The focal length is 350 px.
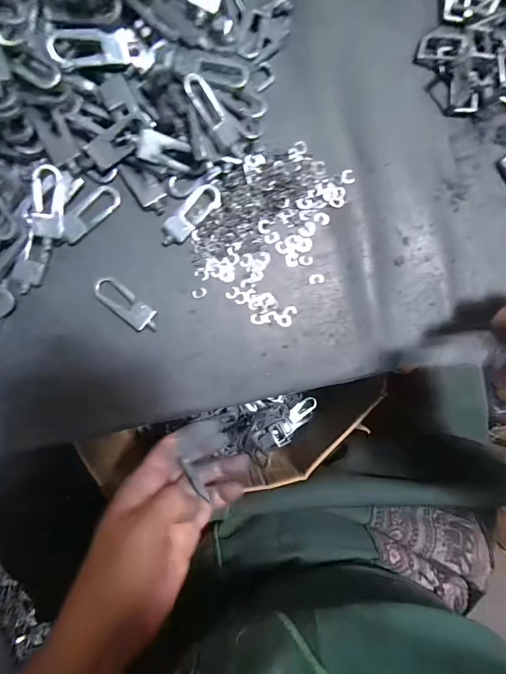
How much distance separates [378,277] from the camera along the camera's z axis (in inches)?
8.82

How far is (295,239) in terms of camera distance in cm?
21.9

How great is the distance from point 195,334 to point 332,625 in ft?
0.583

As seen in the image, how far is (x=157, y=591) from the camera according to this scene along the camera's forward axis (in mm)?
216

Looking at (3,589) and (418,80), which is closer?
(418,80)

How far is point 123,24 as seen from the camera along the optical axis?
0.178 m

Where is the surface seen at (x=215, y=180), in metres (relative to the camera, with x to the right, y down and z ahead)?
(-0.023, -0.095, 0.212)

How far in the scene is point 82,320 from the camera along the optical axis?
0.209 metres

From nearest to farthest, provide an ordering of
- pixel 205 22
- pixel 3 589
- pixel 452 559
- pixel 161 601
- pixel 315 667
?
pixel 315 667, pixel 205 22, pixel 161 601, pixel 452 559, pixel 3 589

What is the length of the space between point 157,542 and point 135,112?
0.253 metres

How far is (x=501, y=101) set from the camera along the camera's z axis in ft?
0.752

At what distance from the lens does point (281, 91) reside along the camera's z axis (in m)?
0.217

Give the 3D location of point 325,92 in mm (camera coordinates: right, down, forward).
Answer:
(45, -153, 219)

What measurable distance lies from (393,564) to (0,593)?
0.911 metres

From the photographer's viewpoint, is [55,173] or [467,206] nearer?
[55,173]

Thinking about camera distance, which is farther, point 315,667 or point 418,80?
point 418,80

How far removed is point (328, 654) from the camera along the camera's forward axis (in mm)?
173

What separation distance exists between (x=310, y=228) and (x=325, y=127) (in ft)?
0.210

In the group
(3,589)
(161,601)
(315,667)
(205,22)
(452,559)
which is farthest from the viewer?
(3,589)

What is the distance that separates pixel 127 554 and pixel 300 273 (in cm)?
19.7

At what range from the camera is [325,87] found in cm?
21.9

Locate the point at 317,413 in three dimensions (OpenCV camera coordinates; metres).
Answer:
(0.079, 0.095, 0.431)

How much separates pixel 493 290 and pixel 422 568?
255 mm
